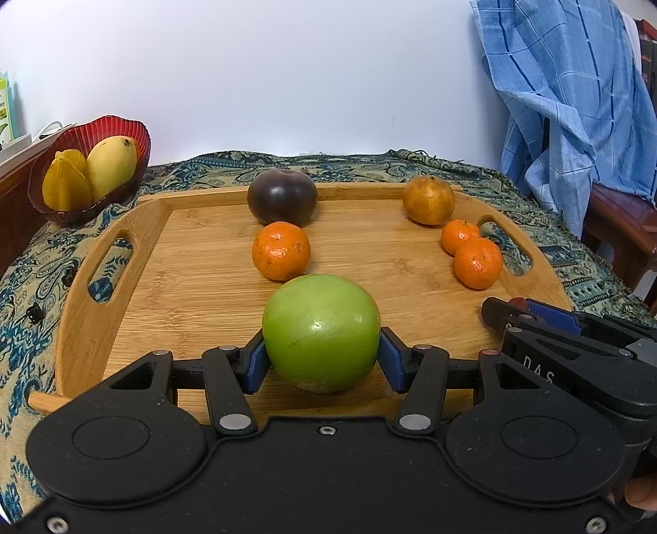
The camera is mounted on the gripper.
> Judging by the image, how wide do you think the green apple is? A rough figure will do.
around 0.05 m
> whats closer to the camera the green apple or the wooden tray
the green apple
> Estimate the true distance between the red bowl seen at x=83, y=138 and the green apple seen at x=320, y=321. A rough figure will do.
around 0.55 m
> please estimate depth for the red bowl
A rough figure will do.
around 0.38 m
